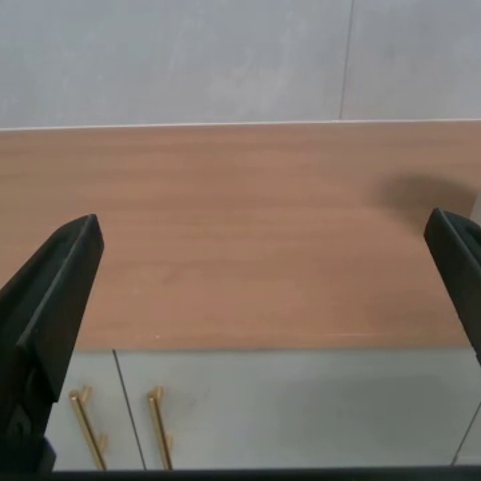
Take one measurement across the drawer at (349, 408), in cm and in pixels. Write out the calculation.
True span ≈ 36.0 cm
Edges: (133, 410), (476, 408)
Span in the image = √((476 − 133)² + (410 − 408)²) = 343 px
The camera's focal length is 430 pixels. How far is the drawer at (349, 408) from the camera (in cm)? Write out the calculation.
Distance from the camera = focal length × true span ÷ span in the image = 430 × 36.0 ÷ 343 = 45.1 cm
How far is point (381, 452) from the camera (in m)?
0.501
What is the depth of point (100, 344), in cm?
37.2
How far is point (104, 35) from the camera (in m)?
0.758
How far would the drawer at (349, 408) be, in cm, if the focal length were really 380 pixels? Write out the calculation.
Distance from the camera = focal length × true span ÷ span in the image = 380 × 36.0 ÷ 343 = 39.9 cm
